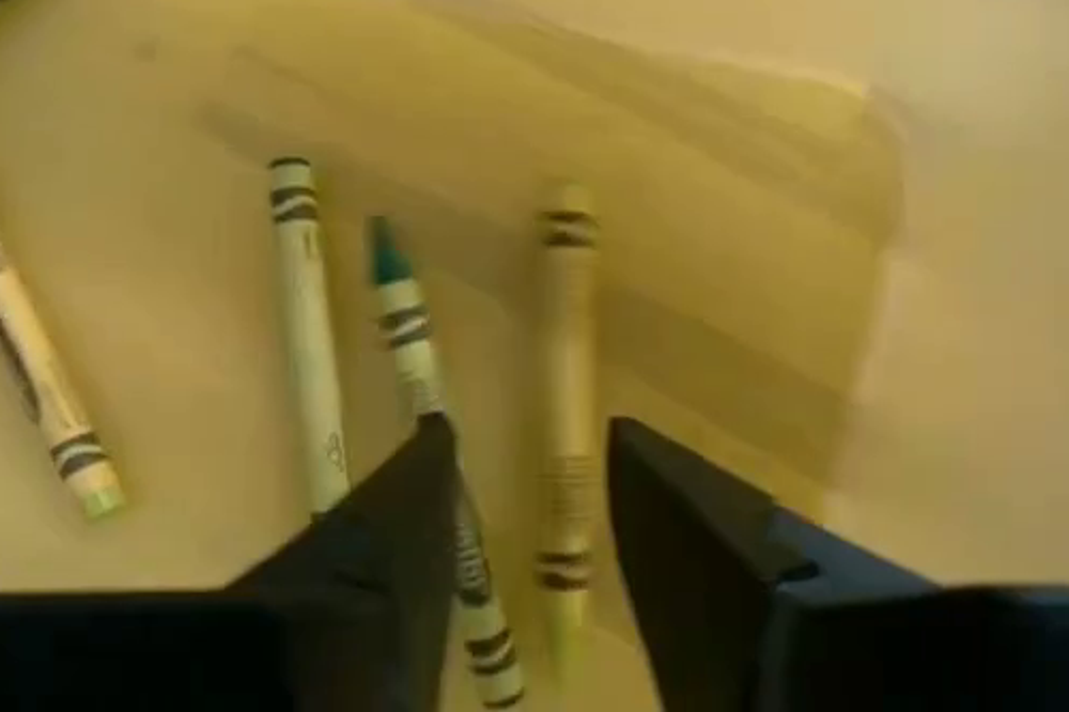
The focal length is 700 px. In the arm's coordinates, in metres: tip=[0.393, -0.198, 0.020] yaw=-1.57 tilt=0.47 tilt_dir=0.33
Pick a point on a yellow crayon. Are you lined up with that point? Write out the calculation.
Yellow crayon: at (565, 370)
Where the gripper would land: (552, 433)
Error right in the image ~ 0.002 m
Error up in the image ~ 0.012 m
Image right, in the arm's axes = (cos(yaw), sin(yaw)) = (cos(-1.57), sin(-1.57)) = (0.001, -1.000)
Image up, in the arm's axes = (-sin(yaw), cos(yaw)) = (1.000, 0.001)
Move = error right * image right + error up * image up = 0.002 * (0.001, -1.000) + 0.012 * (1.000, 0.001) = (0.012, -0.002) m
Target = tip + move = (0.393, -0.198) + (0.012, -0.002) = (0.405, -0.200) m
Distance to move = sqrt(0.012**2 + (-0.002)**2) = 0.012 m
Lined up (within 0.02 m)? 0.012 < 0.02, so yes
